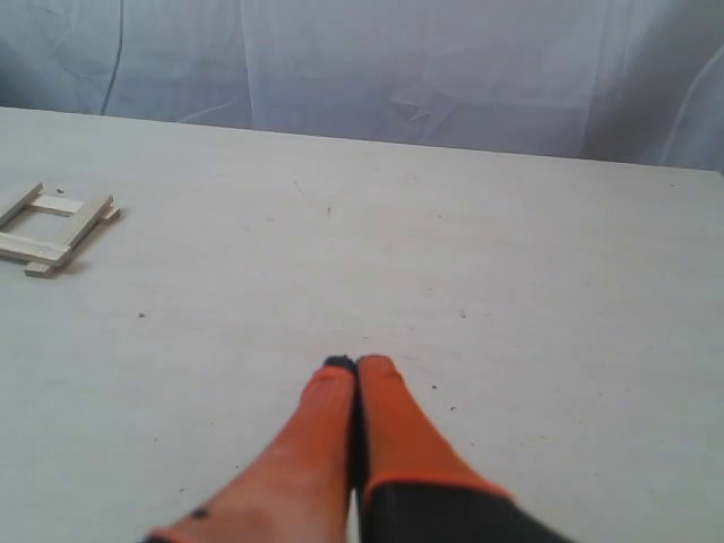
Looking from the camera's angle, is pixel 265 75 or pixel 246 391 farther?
pixel 265 75

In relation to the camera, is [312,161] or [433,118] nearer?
[312,161]

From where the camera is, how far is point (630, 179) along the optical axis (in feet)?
2.048

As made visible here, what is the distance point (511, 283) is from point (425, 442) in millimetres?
394

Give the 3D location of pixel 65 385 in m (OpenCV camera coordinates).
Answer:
(-0.186, 0.087, 0.355)

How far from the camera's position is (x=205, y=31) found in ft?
2.508

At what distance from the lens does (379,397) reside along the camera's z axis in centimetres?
9.6

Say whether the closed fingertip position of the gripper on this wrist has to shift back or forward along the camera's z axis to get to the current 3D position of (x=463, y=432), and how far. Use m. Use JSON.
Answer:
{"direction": "forward", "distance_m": 0.215}

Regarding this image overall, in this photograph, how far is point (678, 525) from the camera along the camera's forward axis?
29.2 centimetres

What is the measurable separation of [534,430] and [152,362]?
0.248 metres

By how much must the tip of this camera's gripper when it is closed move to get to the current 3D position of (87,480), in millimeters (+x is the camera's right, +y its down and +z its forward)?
(-146, 93, 182)

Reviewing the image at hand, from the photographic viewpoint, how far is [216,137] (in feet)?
2.229

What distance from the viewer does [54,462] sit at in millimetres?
311

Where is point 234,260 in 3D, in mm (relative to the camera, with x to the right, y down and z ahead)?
(-106, 11, 469)

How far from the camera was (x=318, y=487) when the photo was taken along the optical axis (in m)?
0.070

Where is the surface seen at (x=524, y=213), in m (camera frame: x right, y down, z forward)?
(0.162, -0.034, 0.554)

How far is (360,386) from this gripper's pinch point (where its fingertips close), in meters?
0.021

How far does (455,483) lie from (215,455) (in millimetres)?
277

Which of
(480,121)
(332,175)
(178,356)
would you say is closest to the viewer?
(178,356)

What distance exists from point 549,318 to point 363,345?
5.73 inches

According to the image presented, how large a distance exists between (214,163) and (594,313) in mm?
417

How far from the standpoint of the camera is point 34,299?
0.422 metres

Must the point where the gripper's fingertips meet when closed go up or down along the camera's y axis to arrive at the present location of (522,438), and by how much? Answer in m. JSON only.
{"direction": "down", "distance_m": 0.081}

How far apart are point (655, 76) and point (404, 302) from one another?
1.608ft

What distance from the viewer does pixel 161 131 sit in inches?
26.99

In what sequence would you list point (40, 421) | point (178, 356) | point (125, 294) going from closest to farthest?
1. point (40, 421)
2. point (178, 356)
3. point (125, 294)

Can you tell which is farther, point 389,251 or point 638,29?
point 638,29
